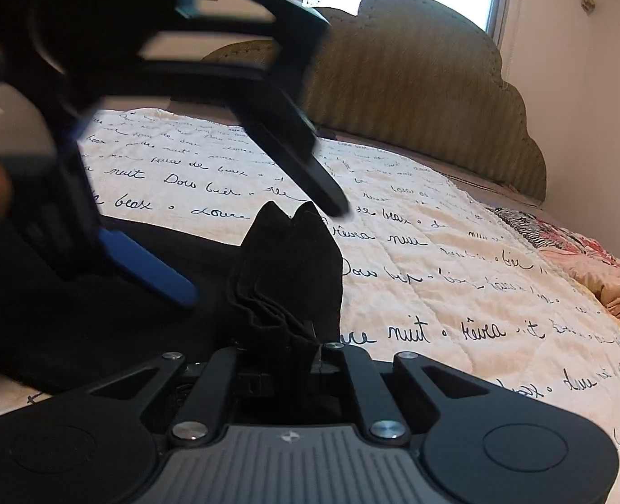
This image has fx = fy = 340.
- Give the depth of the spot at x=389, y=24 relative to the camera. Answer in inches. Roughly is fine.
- About 51in from the camera.
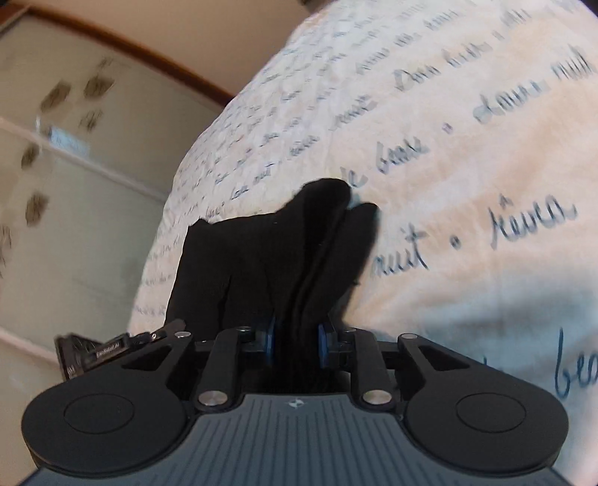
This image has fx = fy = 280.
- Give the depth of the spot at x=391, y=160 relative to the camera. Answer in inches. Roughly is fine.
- About 7in from the camera.
